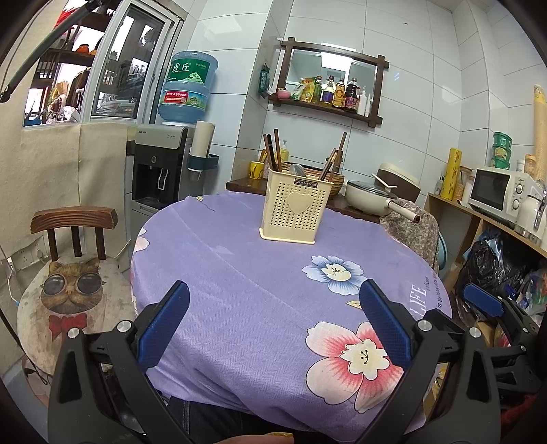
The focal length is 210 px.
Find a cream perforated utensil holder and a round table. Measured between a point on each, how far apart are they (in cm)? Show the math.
Cream perforated utensil holder: at (294, 204), depth ≈ 46.1 cm
Round table: at (239, 290), depth ≈ 29.2 cm
Difference in the image plane ≈ 16.7 cm
Depth difference = 46.1 - 29.2 = 16.9 cm
Total distance = sqrt(difference in the image plane^2 + depth difference^2) = sqrt(16.7^2 + 16.9^2) = 23.8 cm
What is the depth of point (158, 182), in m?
0.927
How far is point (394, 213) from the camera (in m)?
0.939
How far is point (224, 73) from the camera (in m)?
0.949
